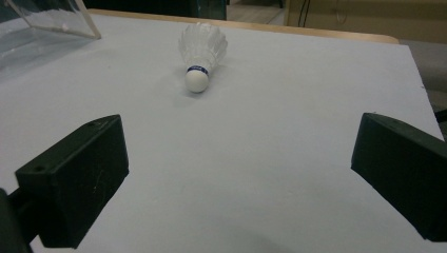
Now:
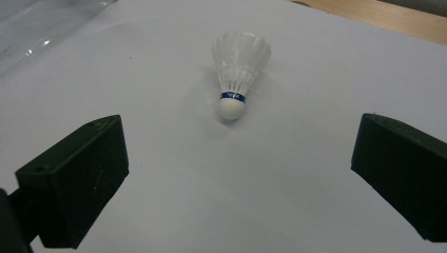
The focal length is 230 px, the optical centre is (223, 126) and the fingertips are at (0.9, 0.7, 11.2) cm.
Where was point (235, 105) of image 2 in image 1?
[199, 76]
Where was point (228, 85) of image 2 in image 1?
[192, 62]
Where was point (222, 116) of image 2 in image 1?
[189, 89]
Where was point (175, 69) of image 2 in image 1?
[148, 69]
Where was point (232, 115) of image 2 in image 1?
[198, 85]
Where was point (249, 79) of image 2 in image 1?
[210, 58]
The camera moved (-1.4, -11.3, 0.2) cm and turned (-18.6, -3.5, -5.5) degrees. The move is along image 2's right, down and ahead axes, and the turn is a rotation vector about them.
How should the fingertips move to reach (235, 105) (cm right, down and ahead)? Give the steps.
In image 1: (199, 76)
Lens distortion: small
With the camera's turn undone = (199, 76) rotated by (18.6, 3.5, 5.5) degrees = (220, -13)
Disparity in y = -13 - 105 = -118 px
Pixels from centre = -13 - 126 = -139 px
Depth = (focal length * move down - pixels from centre * move ahead) / disparity = (230 * (-11.3) - (-139) * 0.2) / (-118) = (-2599 - (-27.8)) / (-118) = -2571.2 / (-118) = 21.8 cm
Right of the camera = (x - centre x) * depth / focal length = (235 - 223) * 21.8 / 230 = 1.1 cm
Down from the camera = (y - centre y) * depth / focal length = (105 - 126) * 21.8 / 230 = -2.0 cm
From the fingertips = (right, down, depth) - fingertips = (1.1, -2.0, 21.8) - (0.9, 0.7, 11.2) = (0.2, -2.7, 10.6) cm
Between the fingers? no
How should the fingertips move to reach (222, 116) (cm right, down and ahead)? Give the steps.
In image 1: (189, 89)
Lens distortion: small
With the camera's turn undone = (189, 89) rotated by (18.6, 3.5, 5.5) degrees = (208, 3)
Disparity in y = 3 - 116 = -113 px
Pixels from centre = 3 - 126 = -123 px
Depth = (focal length * move down - pixels from centre * move ahead) / disparity = (230 * (-11.3) - (-123) * 0.2) / (-113) = (-2599 - (-24.6)) / (-113) = -2574.4 / (-113) = 22.8 cm
Right of the camera = (x - centre x) * depth / focal length = (222 - 223) * 22.8 / 230 = -0.1 cm
Down from the camera = (y - centre y) * depth / focal length = (116 - 126) * 22.8 / 230 = -1.0 cm
From the fingertips = (right, down, depth) - fingertips = (-0.1, -1.0, 22.8) - (0.9, 0.7, 11.2) = (-1.0, -1.7, 11.6) cm
Between the fingers? no
